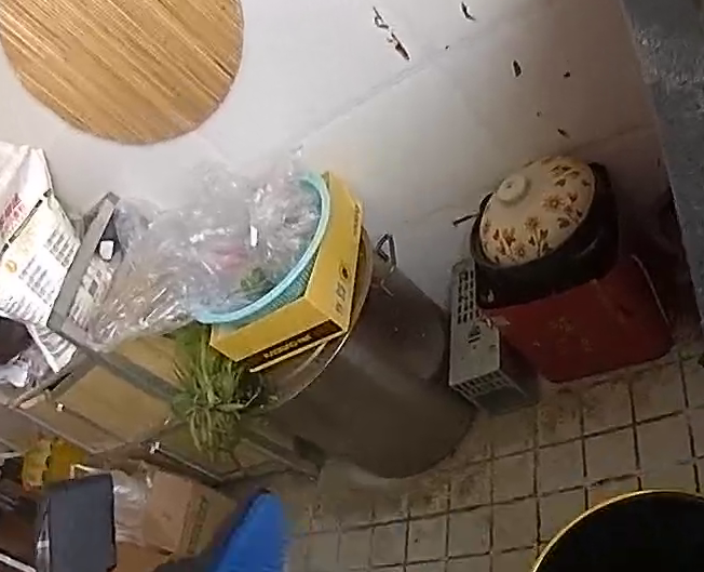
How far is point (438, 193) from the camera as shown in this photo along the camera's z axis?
122.1 centimetres

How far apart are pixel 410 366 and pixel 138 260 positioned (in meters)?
0.527

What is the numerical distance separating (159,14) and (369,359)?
2.207ft

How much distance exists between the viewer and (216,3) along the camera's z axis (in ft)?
3.158

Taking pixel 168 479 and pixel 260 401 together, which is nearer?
pixel 260 401

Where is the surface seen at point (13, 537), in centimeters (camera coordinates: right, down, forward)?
(-161.4, 108.4, 260.3)

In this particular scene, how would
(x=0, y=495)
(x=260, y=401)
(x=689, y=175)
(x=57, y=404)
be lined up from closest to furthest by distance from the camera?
(x=689, y=175)
(x=260, y=401)
(x=57, y=404)
(x=0, y=495)

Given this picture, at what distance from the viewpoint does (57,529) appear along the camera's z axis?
220 millimetres

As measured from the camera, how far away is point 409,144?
44.95 inches

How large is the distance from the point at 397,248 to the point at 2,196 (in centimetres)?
80.9

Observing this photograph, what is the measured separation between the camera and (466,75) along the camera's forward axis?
1.017m

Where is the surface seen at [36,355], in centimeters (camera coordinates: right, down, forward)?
(-69.8, 13.7, 132.7)

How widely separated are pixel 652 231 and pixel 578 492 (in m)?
0.462

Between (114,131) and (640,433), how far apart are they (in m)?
1.094

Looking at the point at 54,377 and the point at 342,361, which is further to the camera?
the point at 54,377

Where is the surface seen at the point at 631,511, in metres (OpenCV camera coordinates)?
(0.237, 0.198, 0.517)

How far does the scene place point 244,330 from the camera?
106.7 centimetres

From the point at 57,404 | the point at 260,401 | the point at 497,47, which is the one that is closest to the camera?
the point at 497,47

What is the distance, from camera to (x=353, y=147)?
1167 millimetres

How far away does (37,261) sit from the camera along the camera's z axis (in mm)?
1190

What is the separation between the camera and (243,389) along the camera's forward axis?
3.792ft

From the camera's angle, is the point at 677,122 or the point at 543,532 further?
the point at 543,532

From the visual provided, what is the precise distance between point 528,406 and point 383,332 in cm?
32.6
